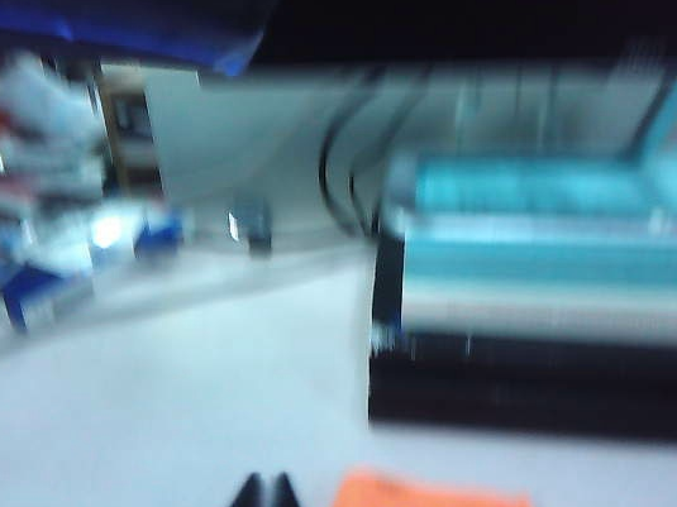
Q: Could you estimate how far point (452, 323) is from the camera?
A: 35.0 cm
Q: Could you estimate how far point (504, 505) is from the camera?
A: 28.5 cm
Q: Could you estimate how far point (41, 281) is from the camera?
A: 46.7 cm
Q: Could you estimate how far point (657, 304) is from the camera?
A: 33.6 cm
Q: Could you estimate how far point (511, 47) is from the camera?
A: 34.8 cm
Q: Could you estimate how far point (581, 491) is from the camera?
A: 30.6 cm
